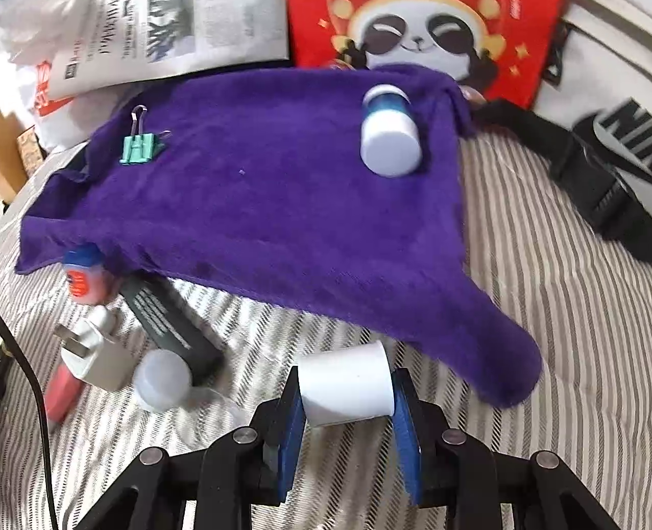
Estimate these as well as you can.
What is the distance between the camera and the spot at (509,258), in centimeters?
about 15.7 centimeters
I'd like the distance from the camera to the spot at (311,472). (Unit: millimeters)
about 104 millimeters
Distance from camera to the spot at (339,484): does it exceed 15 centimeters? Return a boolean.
false
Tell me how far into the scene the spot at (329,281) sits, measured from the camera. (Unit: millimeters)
about 118 millimeters
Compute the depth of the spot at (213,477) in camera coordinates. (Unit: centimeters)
about 5.6 centimeters
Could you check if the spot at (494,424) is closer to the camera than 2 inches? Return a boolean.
false
